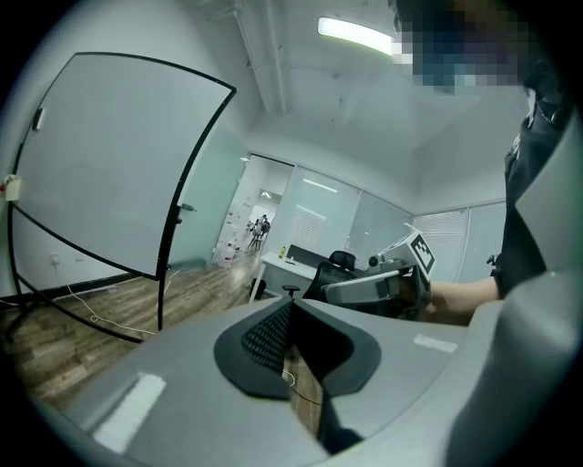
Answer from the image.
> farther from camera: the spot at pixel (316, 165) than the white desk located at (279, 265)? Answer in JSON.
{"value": true}
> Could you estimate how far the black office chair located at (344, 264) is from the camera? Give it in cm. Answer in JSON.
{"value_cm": 152.2}
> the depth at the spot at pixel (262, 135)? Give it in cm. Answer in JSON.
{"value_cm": 234.3}
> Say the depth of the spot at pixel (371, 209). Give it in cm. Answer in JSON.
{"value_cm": 228.4}
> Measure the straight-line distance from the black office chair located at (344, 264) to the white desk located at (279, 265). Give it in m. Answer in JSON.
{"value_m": 0.835}
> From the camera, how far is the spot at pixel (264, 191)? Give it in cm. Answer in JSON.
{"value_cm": 256.9}
